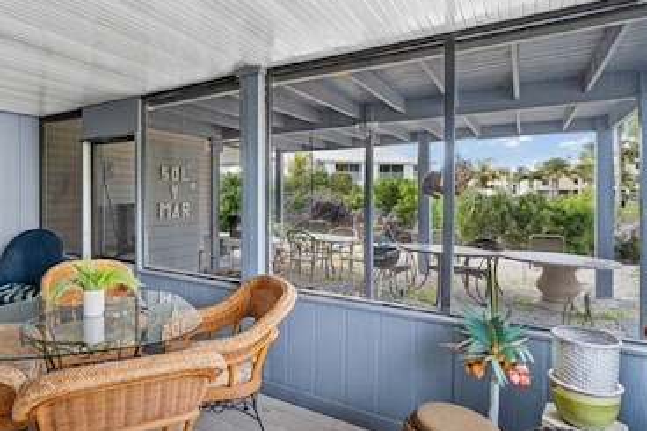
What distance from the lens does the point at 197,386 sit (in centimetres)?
156

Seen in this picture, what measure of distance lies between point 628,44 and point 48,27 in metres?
3.65

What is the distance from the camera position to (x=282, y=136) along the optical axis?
3620 millimetres

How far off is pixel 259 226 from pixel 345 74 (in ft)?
4.58

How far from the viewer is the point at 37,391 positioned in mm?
1191

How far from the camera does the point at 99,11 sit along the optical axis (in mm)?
2106

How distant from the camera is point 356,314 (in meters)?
3.08

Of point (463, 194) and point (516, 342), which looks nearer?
point (516, 342)

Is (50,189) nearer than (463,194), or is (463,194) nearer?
(463,194)

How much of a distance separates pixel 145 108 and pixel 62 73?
98 centimetres

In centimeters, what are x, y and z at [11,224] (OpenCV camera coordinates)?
(-385, 12, 444)

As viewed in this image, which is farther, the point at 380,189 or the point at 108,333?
the point at 380,189

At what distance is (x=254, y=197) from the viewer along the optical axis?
3.43 m

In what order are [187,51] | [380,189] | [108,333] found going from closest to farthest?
[108,333] → [187,51] → [380,189]

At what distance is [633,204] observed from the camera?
9.68ft

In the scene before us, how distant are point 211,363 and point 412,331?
67.9 inches

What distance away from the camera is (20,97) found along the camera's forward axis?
150 inches

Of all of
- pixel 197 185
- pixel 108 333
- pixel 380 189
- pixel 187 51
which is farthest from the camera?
pixel 197 185

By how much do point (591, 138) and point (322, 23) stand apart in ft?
6.62

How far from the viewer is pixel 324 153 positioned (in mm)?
3971

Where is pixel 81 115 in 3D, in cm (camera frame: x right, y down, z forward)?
(-291, -120, 442)

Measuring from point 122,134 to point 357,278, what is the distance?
9.43 ft

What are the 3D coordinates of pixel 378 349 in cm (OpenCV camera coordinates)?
(32, 90, 301)
